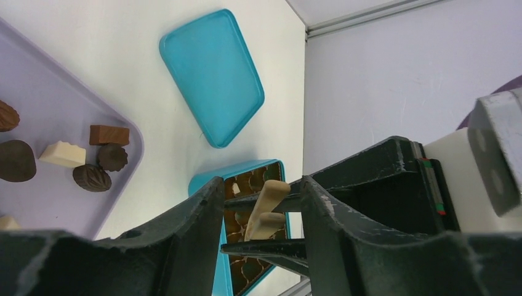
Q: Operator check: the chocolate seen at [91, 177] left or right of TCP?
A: I'm going with left.
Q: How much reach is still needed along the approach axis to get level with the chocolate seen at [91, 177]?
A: 6.2 cm.
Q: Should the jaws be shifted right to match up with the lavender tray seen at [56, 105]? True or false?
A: false
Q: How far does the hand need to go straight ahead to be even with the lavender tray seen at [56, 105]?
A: Looks like 11.1 cm.
